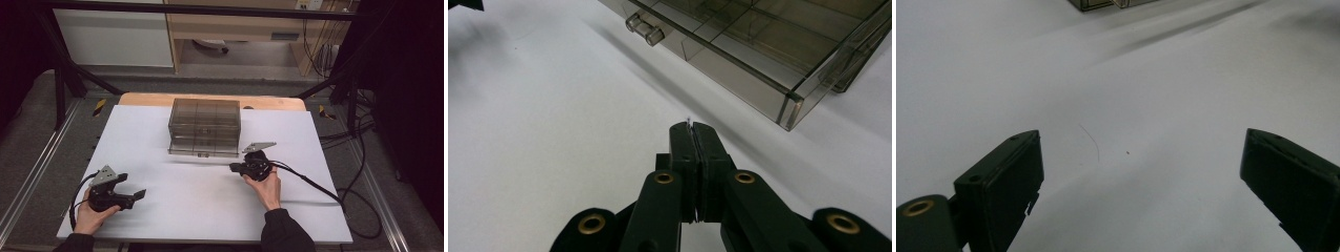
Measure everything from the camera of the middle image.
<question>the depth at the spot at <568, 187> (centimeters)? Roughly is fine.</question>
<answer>16 centimeters</answer>
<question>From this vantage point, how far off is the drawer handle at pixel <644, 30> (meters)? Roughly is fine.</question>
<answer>0.16 meters</answer>
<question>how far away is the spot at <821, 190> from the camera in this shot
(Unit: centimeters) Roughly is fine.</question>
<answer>13 centimeters</answer>
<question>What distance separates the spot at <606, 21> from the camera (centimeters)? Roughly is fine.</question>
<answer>26 centimeters</answer>
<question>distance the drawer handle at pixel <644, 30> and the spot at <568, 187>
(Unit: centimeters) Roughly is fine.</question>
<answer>12 centimeters</answer>
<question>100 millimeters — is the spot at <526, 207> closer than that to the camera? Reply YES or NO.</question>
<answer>NO</answer>
